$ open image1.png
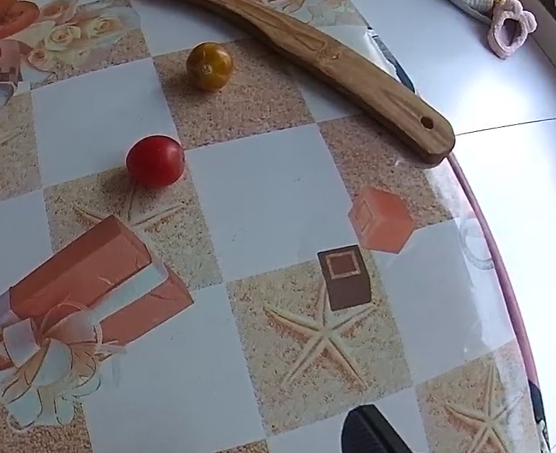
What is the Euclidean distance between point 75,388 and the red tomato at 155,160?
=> 97mm
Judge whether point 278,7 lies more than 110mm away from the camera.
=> yes
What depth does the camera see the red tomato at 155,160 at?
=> 168mm
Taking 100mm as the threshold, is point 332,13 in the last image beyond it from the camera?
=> yes
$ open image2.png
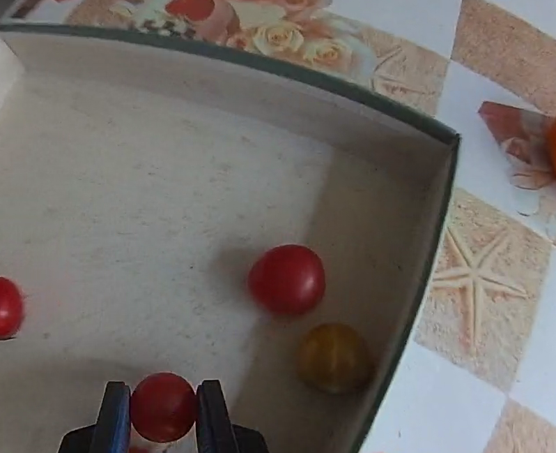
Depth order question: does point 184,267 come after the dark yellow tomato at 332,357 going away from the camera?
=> yes
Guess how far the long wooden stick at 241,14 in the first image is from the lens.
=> 218mm
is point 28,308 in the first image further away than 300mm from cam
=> no
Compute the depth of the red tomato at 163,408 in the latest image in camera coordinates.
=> 108mm
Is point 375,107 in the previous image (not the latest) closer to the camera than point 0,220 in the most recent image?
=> no
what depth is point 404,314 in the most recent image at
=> 115mm
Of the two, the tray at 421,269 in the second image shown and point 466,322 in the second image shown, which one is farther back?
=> point 466,322 in the second image shown
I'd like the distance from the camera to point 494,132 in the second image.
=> 170mm
